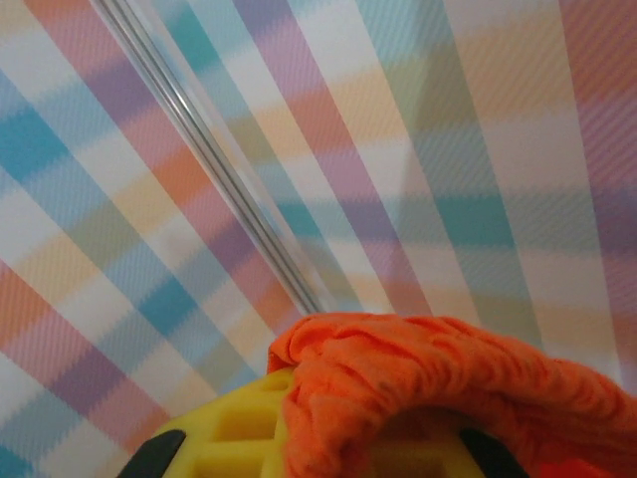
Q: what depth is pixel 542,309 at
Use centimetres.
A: 51.4cm, roughly.
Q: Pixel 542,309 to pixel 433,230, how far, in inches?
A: Approximately 6.9in.
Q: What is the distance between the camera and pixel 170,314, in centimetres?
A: Close to 73.5cm.
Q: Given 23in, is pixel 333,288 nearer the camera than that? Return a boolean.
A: False
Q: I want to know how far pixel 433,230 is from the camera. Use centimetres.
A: 54.9cm from the camera.
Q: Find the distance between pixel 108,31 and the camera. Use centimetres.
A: I'd say 64.5cm.
